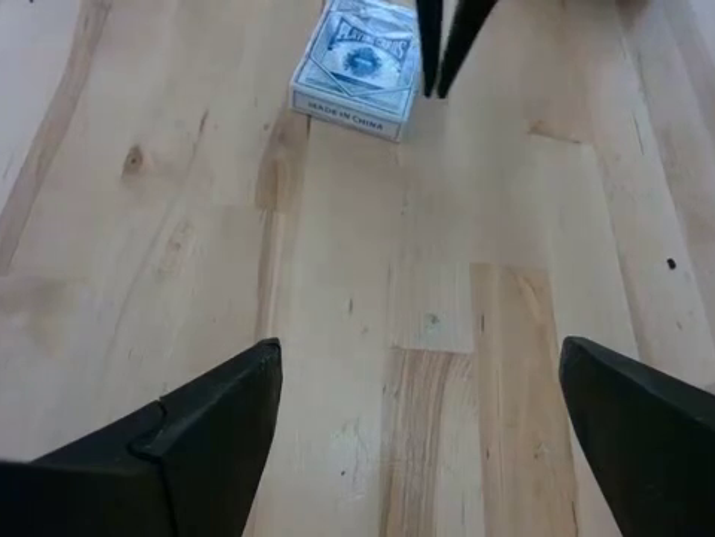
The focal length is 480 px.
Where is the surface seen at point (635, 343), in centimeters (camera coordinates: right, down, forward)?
(14.2, 3.8, 23.7)

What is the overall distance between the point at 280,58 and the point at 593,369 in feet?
0.856

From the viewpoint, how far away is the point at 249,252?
23.1cm

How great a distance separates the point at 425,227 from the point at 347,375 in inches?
3.46

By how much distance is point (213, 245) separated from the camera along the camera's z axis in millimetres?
230

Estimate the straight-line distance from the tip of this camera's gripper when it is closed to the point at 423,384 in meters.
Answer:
0.111

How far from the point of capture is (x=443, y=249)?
24.6cm

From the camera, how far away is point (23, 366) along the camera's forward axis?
197mm

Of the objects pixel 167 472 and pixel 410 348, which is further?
pixel 410 348

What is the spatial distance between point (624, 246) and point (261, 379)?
0.243 metres

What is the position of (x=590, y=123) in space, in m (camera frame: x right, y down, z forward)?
(0.150, -0.093, 0.302)

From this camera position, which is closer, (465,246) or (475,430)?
(475,430)

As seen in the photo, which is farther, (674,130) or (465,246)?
(674,130)

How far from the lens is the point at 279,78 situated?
0.281m

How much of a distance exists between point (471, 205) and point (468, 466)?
133 millimetres

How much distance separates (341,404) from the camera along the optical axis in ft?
0.676

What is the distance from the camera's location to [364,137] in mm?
271

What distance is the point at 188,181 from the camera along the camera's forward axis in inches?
9.60

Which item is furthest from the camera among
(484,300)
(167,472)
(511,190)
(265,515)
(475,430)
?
(511,190)

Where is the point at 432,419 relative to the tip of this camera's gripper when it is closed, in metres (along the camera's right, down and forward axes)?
(0.017, 0.046, 0.100)

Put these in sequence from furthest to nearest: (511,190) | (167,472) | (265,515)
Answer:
(511,190)
(265,515)
(167,472)

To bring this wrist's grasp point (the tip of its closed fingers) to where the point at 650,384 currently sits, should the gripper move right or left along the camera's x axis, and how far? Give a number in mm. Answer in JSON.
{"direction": "right", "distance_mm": 33}

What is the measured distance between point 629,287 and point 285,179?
0.192m

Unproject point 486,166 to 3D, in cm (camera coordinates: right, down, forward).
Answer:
(7.4, -5.9, 27.5)

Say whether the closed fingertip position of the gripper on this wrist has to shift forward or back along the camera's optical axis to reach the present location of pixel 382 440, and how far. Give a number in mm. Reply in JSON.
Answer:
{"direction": "forward", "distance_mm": 93}

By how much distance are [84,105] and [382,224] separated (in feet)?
0.543

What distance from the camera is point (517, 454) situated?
0.678 ft
